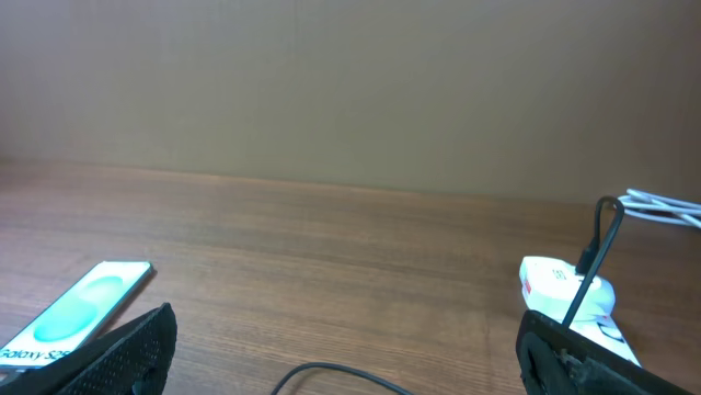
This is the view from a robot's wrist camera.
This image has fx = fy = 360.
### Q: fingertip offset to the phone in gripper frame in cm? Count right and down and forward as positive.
(-26.4, 17.5, 17.2)

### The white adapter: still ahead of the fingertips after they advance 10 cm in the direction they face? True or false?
True

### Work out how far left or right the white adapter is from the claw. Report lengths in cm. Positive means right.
18.2

